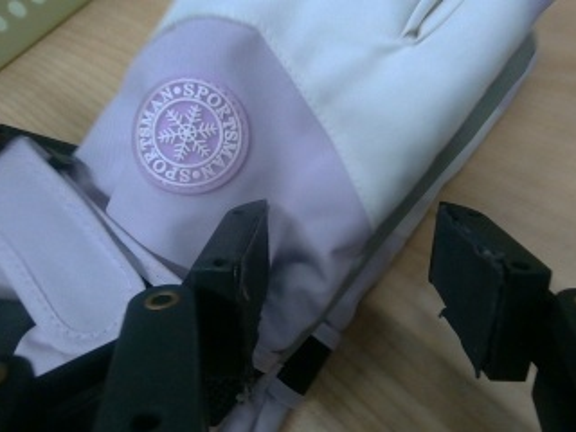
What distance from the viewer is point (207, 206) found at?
0.310ft

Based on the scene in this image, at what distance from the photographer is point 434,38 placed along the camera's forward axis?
92 millimetres

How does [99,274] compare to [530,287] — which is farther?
[99,274]

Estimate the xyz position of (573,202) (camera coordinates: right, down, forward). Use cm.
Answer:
(10.1, -0.5, 13.1)

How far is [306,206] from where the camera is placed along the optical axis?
9.4 cm

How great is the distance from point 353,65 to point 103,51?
0.710ft

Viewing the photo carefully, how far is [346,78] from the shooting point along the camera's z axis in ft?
0.309

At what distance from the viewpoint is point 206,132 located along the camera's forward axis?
0.308 feet

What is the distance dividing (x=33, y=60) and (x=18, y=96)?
3.3 centimetres

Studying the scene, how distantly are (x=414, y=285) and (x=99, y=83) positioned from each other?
0.698 feet

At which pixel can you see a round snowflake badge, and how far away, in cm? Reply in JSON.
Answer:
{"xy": [191, 135], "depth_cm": 9.4}

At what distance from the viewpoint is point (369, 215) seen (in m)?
0.091

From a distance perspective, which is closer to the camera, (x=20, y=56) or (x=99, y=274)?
(x=99, y=274)

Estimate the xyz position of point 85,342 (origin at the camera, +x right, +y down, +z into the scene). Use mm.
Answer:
(-42, 27, 84)

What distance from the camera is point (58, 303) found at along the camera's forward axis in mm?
86

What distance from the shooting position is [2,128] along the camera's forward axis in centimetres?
15.8

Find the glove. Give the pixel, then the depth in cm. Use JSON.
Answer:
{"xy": [292, 108], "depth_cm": 9.5}

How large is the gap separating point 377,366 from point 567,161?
0.103 meters
